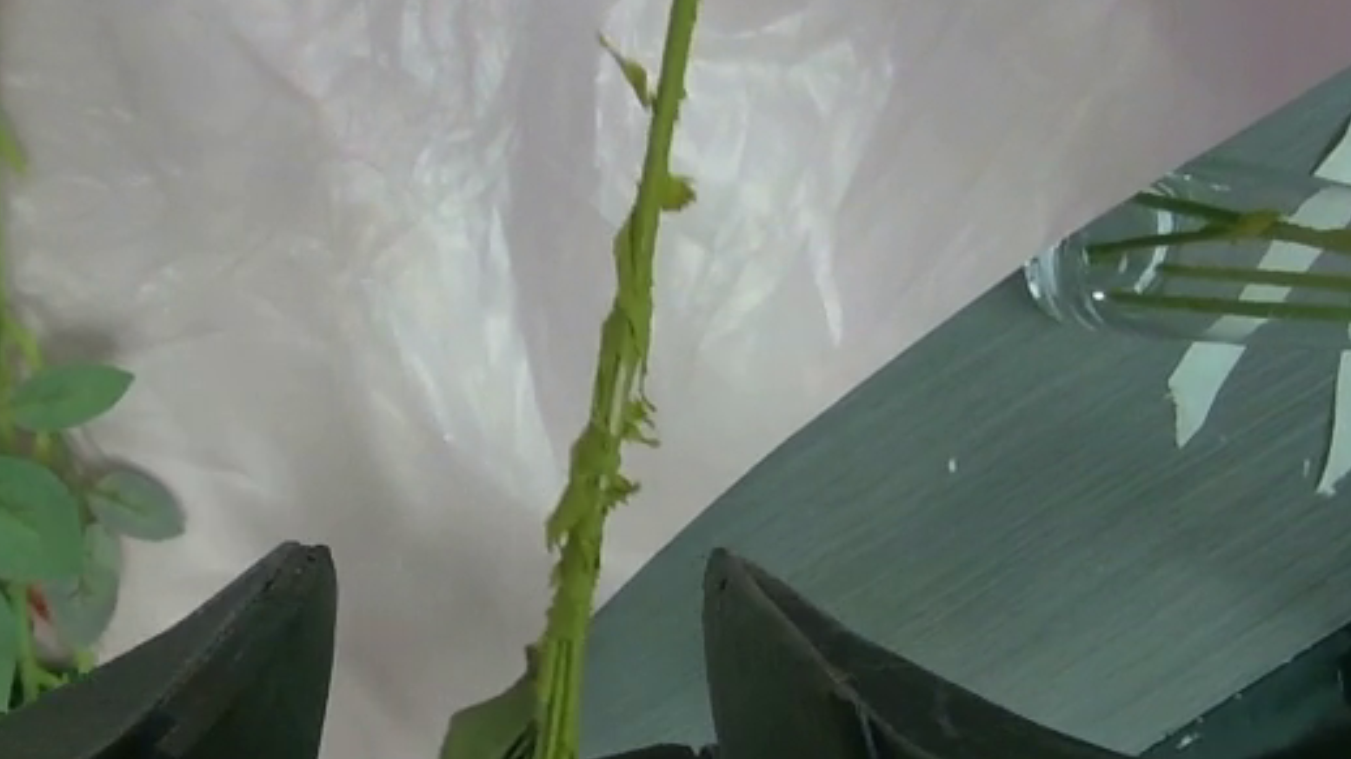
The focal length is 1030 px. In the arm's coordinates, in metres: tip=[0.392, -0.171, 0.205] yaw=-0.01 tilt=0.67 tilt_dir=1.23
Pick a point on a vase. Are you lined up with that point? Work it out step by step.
Vase: at (1229, 251)
Where the gripper would land if lowered vertically: (374, 355)
Error right in the image ≈ 0.264 m
Error up in the image ≈ 0.033 m
Image right, in the arm's axes = (cos(yaw), sin(yaw)) = (cos(-0.01), sin(-0.01)) = (1.000, -0.010)
Image up, in the arm's axes = (-sin(yaw), cos(yaw)) = (0.010, 1.000)
Move = error right · image right + error up · image up = 0.264 · (1.000, -0.010) + 0.033 · (0.010, 1.000) = (0.264, 0.030) m
Target = tip + move = (0.392, -0.171) + (0.264, 0.030) = (0.656, -0.141) m
Length of the move = √(0.264² + 0.030²) = 0.266 m
Lined up (within 0.02 m)? 0.266 ≥ 0.02, so no
